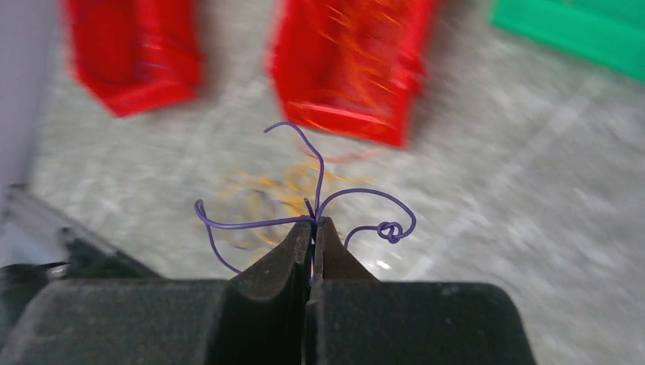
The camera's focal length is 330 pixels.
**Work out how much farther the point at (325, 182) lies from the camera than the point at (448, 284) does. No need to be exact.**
~31 cm

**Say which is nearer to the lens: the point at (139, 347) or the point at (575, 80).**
The point at (139, 347)

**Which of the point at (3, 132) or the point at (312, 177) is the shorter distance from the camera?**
The point at (312, 177)

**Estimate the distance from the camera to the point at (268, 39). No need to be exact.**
~37 cm

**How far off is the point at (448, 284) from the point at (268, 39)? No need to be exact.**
~38 cm

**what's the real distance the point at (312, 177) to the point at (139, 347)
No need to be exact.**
~32 cm

